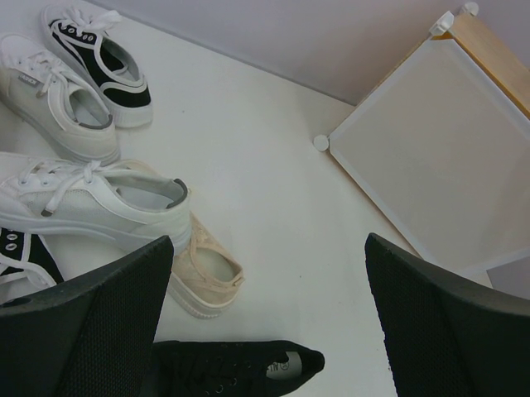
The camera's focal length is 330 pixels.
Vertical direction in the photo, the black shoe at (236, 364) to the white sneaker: up.
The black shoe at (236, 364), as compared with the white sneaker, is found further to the right in the image.
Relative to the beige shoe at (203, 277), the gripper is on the right.
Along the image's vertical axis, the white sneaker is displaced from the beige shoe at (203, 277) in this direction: up.
